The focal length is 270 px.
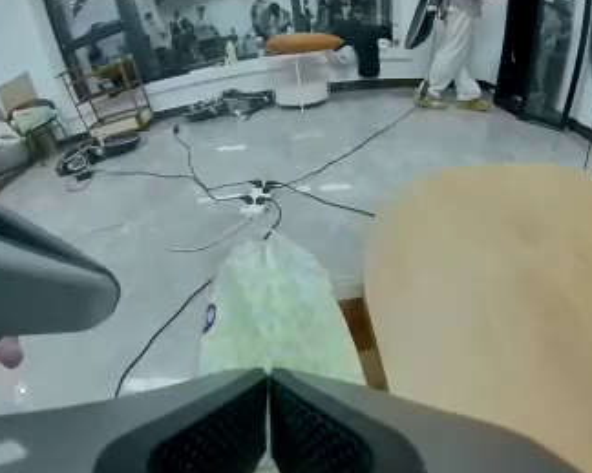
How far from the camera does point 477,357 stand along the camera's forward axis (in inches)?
6.07

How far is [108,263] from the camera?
929 mm

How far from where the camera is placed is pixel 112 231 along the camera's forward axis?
109.4 cm

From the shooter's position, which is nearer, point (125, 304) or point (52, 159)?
point (125, 304)

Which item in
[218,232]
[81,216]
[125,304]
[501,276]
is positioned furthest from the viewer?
[81,216]

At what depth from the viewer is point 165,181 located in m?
1.389

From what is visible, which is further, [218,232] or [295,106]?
[295,106]

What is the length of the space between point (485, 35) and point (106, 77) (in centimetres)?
389.1

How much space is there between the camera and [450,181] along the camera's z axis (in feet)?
1.014

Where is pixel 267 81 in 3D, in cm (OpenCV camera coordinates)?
(-24.3, -143.6, 234.7)

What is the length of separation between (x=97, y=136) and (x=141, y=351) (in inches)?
80.05

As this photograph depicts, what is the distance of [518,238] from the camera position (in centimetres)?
22.7

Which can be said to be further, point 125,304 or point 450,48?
point 450,48

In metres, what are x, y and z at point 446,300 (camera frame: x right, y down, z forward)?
(0.111, 0.046, 0.190)

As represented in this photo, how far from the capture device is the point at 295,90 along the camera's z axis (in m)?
2.005

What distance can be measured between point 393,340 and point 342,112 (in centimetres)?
204.2

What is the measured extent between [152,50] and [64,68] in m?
1.125

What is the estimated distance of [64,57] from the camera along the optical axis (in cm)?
219.7

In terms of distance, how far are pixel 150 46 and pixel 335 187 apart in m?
2.658

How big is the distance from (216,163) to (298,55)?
3.347ft

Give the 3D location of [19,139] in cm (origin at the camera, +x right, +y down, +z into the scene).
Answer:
(-279.7, -100.5, 194.9)

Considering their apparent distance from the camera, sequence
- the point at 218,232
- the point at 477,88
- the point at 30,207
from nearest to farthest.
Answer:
1. the point at 218,232
2. the point at 30,207
3. the point at 477,88

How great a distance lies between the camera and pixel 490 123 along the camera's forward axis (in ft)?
5.355
